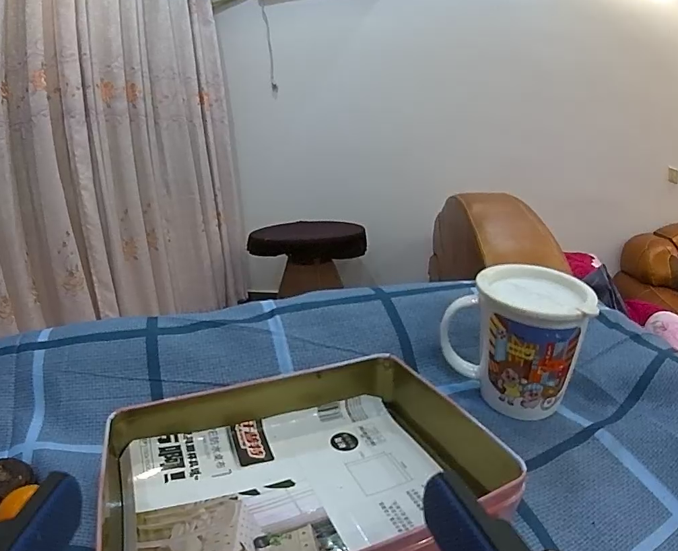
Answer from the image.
What distance is the lidded cartoon mug at (522, 339) from the camera at?
(A) 26.9 centimetres (B) 14.6 centimetres
Answer: A
I'd like the distance from the camera to the pink Genji tin at (310, 504).
(A) 39.5 centimetres (B) 20.8 centimetres
Answer: B
distance camera the stool at (307, 255)
(A) 208.5 centimetres (B) 147.4 centimetres (C) 295.0 centimetres
Answer: A
Find the distance between the point at (385, 130) and the camera.
(A) 441.0 centimetres (B) 237.1 centimetres
Answer: B
Are the camera and the point at (378, 538) more than 30 centimetres apart?
(A) Yes (B) No
Answer: B
What's the z-distance of the point at (278, 164) from the camera?
(A) 487.5 centimetres (B) 253.2 centimetres
Answer: B
How far away does the point at (28, 356) sit from the point where this was shot?
(A) 86.1 centimetres (B) 49.0 centimetres (C) 27.9 centimetres (D) 151.2 centimetres
Answer: C
Tell me the distance between the camera and the point at (435, 376).
(A) 34.0 centimetres (B) 50.9 centimetres
Answer: A
